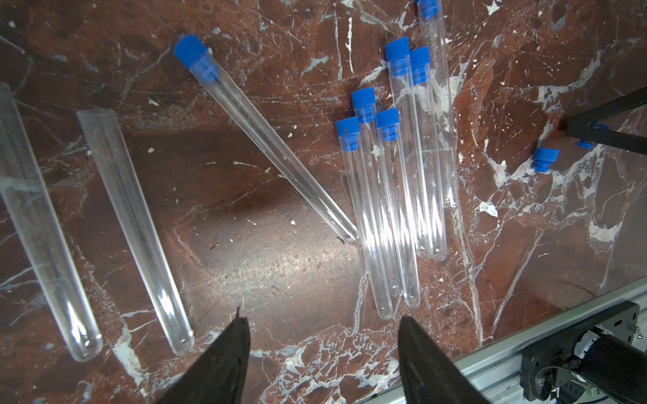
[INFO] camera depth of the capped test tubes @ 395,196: 7.2 in
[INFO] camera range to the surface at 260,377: 7.3 in
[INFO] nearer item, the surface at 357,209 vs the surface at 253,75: the surface at 253,75
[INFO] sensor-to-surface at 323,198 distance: 6.7 in
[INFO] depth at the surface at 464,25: 6.9 in
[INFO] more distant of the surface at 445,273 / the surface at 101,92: the surface at 445,273
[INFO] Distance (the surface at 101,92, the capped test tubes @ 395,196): 7.8 in
